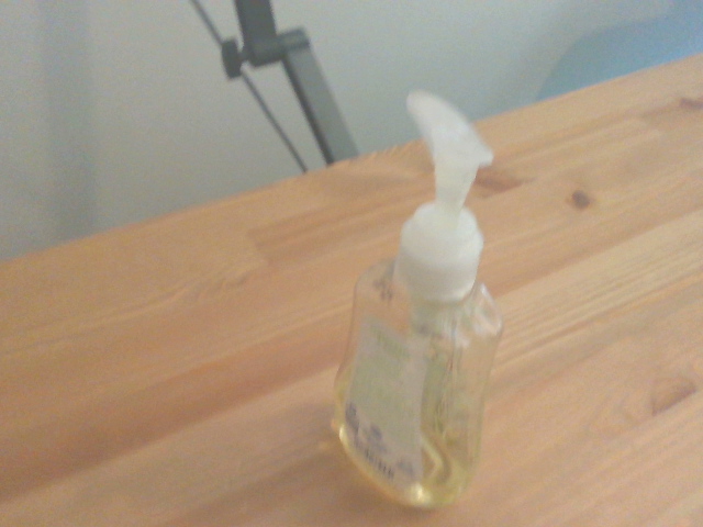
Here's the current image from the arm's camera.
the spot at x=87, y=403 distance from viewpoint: 13.2 in
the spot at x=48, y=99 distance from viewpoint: 25.1 in
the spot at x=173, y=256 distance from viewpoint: 16.3 in
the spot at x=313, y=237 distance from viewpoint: 17.0 in
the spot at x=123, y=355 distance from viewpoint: 14.1 in
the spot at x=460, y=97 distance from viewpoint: 36.1 in
